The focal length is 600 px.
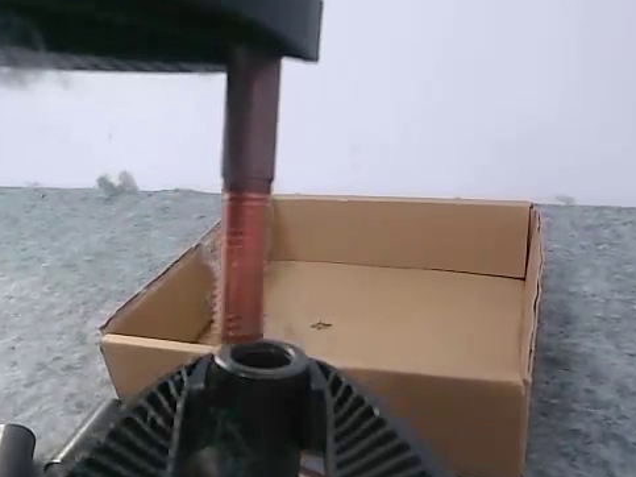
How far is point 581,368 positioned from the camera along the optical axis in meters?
0.319

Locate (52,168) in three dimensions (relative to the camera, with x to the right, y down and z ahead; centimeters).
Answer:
(-30.6, -8.1, 67.2)

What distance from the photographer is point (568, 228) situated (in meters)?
0.460

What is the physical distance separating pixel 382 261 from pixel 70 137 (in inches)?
15.74

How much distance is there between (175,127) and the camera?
23.99 inches

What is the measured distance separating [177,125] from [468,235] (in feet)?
1.103

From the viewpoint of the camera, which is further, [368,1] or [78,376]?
[368,1]

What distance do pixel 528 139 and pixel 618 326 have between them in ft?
0.681

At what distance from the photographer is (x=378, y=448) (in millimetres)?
99

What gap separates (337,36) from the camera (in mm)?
523

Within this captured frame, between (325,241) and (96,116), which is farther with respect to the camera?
(96,116)

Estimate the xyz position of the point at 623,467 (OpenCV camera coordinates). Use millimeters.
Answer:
(128, 96, 260)

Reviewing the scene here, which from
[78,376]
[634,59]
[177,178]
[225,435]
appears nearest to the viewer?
[225,435]

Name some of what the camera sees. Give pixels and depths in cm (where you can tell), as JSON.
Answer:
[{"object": "black sleeve", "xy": [260, 442], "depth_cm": 11.5}, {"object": "open box", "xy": [415, 303]}, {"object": "bolt", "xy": [246, 262]}]

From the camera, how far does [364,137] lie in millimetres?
553

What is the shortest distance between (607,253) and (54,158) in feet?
1.843

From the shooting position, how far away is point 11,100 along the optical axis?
0.646 m

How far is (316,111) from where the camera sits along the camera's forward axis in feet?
1.827
